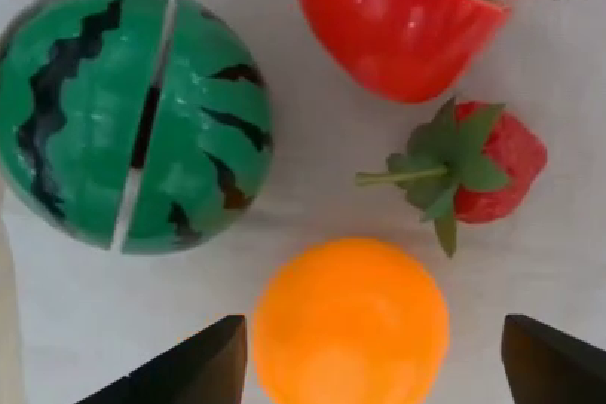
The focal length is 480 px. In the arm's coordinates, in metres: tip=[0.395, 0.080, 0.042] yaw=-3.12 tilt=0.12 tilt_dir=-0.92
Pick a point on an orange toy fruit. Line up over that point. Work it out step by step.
Orange toy fruit: at (351, 315)
Going straight down, the gripper lands at: (382, 318)
Gap right in the image ≈ -0.007 m
Gap up in the image ≈ 0.001 m
Image right, in the arm's axes = (cos(yaw), sin(yaw)) = (cos(-3.12), sin(-3.12)) = (-1.000, -0.022)
Image up, in the arm's axes = (-sin(yaw), cos(yaw)) = (0.022, -1.000)
Move = gap right · image right + gap up · image up = -0.007 · (-1.000, -0.022) + 0.001 · (0.022, -1.000) = (0.007, -0.001) m
Target = tip + move = (0.395, 0.080) + (0.007, -0.001) = (0.402, 0.079) m
Distance to move = √(0.007² + (-0.001)²) = 0.007 m
Lined up to begin with (within 0.02 m)? 0.007 < 0.02, so yes
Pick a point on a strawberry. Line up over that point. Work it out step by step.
Strawberry: at (467, 168)
Going straight down, the gripper lands at: (382, 318)
Gap right in the image ≈ 0.020 m
Gap up in the image ≈ 0.036 m
Image right, in the arm's axes = (cos(yaw), sin(yaw)) = (cos(-3.12), sin(-3.12)) = (-1.000, -0.022)
Image up, in the arm's axes = (-sin(yaw), cos(yaw)) = (0.022, -1.000)
Move = gap right · image right + gap up · image up = 0.020 · (-1.000, -0.022) + 0.036 · (0.022, -1.000) = (-0.019, -0.036) m
Target = tip + move = (0.395, 0.080) + (-0.019, -0.036) = (0.376, 0.044) m
Distance to move = √((-0.019)² + (-0.036)²) = 0.041 m
Lined up to begin with (within 0.02 m)? 0.041 ≥ 0.02, so no
